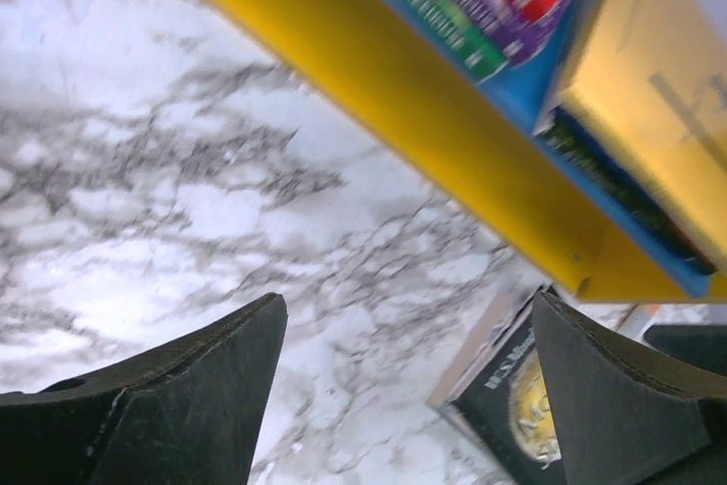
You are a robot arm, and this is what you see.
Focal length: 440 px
<question>Which would survive longer if the image were gradually cropped from the left: the green book at x=471, y=45 or the mustard yellow book at x=658, y=91?</question>
<answer>the mustard yellow book</answer>
<question>Would a rule saying the gripper must be to the left of the mustard yellow book at x=658, y=91, in the camera's view, be satisfied?</question>
<answer>yes</answer>
